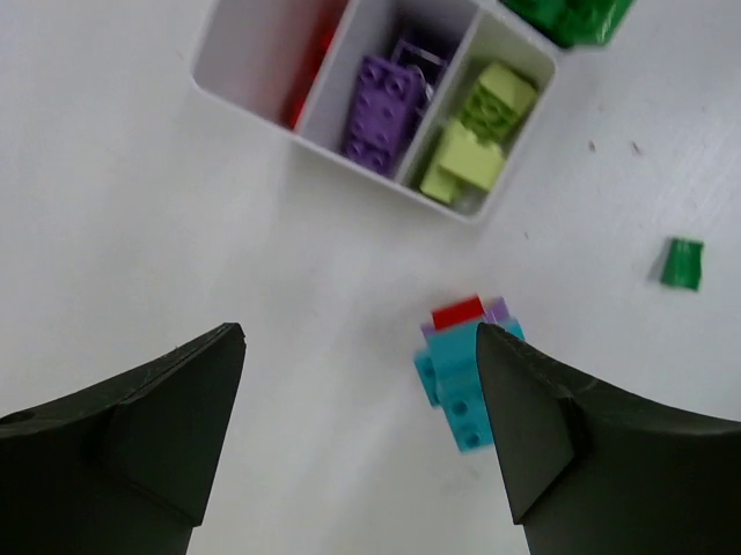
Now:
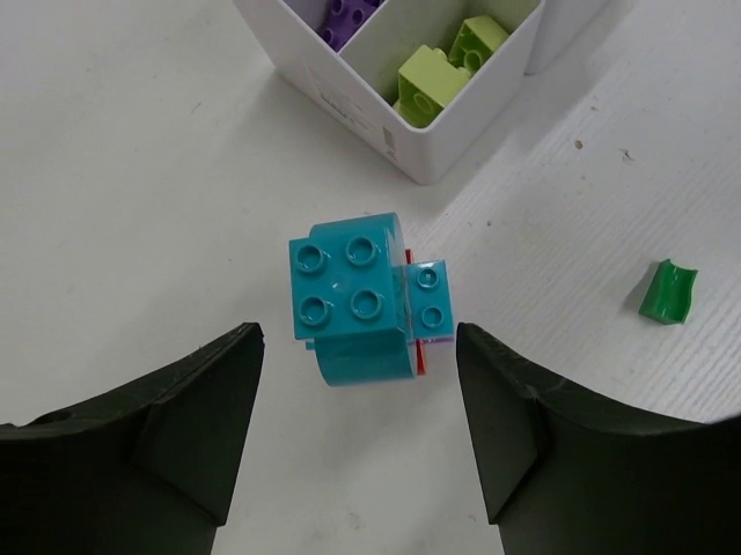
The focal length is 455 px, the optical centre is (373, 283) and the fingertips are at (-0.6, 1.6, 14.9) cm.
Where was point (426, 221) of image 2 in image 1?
[474, 245]
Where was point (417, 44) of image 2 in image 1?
[443, 120]
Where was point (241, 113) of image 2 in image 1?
[277, 179]
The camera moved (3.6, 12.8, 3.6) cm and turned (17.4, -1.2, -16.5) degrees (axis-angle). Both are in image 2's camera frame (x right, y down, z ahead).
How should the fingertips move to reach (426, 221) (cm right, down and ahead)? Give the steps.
Match in image 1: (474, 245)
Lens distortion: small
With the camera's turn undone = (474, 245) rotated by (-17.4, 1.2, 16.5) degrees = (474, 416)
Disparity in y = 416 - 221 = 195 px
Pixels from centre = 416 - 283 = 133 px
Depth = (focal length * move down - pixels from centre * move ahead) / disparity = (455 * 12.8 - 133 * 3.6) / 195 = (5824 - 478.8) / 195 = 5345.2 / 195 = 27.4 cm
Right of the camera = (x - centre x) * depth / focal length = (426 - 373) * 27.4 / 455 = 3.2 cm
Down from the camera = (y - centre y) * depth / focal length = (221 - 283) * 27.4 / 455 = -3.7 cm
From the fingertips = (right, down, depth) - fingertips = (3.2, -3.7, 27.4) - (-0.6, 1.6, 14.9) = (3.8, -5.3, 12.5) cm
Would closing now pinch that exact spot? no
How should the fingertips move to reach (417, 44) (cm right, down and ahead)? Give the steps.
Match in image 1: (443, 120)
Lens distortion: small
With the camera's turn undone = (443, 120) rotated by (-17.4, 1.2, 16.5) degrees = (471, 289)
Disparity in y = 289 - 44 = 245 px
Pixels from centre = 289 - 283 = 6 px
Depth = (focal length * move down - pixels from centre * move ahead) / disparity = (455 * 12.8 - 6 * 3.6) / 245 = (5824 - 21.6) / 245 = 5802.4 / 245 = 23.7 cm
Right of the camera ~ 2.3 cm
Down from the camera ~ -12.6 cm
From the fingertips = (right, down, depth) - fingertips = (2.3, -12.6, 23.7) - (-0.6, 1.6, 14.9) = (2.9, -14.2, 8.8) cm
Would closing now pinch that exact spot? no
